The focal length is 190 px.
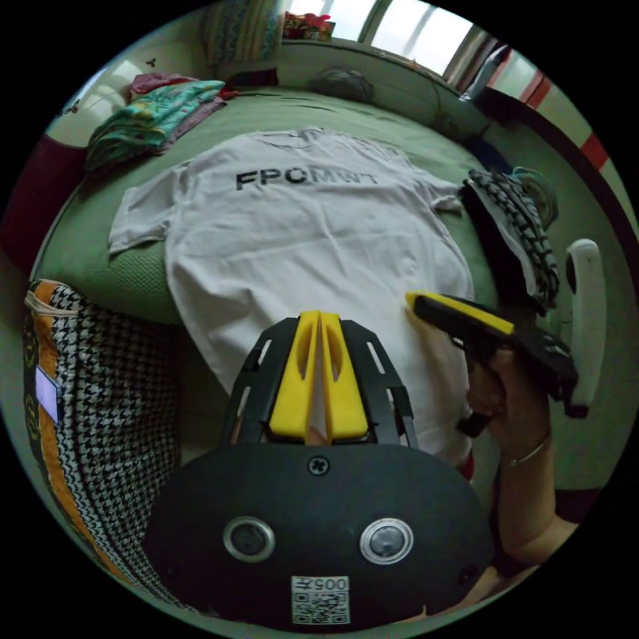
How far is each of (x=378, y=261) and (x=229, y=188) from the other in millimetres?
283

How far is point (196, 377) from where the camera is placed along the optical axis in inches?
20.91

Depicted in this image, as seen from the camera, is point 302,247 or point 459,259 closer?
point 302,247

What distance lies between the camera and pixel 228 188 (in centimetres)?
24.7

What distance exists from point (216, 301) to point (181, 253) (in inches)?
3.98

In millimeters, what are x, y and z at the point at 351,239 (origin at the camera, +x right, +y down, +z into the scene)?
(43, -129, 266)

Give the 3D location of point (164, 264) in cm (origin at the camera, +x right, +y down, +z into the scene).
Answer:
(-23.5, -9.0, 20.9)

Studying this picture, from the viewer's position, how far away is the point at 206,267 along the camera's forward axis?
221mm

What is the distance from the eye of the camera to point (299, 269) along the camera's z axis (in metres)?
0.25

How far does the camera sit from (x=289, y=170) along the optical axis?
0.27m

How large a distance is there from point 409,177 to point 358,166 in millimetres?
126

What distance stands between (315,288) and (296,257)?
0.175ft

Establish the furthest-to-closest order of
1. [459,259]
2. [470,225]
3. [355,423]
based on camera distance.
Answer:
[470,225] > [459,259] > [355,423]

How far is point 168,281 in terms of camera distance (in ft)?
0.69

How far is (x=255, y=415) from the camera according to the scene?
64 mm

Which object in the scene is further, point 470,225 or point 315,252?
point 470,225

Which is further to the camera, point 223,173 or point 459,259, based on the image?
point 459,259

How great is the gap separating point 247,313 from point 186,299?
0.10 metres

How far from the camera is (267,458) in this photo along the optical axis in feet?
0.16

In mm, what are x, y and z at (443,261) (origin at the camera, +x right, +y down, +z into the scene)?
(222, -117, 290)

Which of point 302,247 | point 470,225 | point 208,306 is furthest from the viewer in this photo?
point 470,225

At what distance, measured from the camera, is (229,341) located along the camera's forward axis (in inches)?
8.76

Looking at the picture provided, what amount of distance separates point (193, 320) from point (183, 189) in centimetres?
26.1
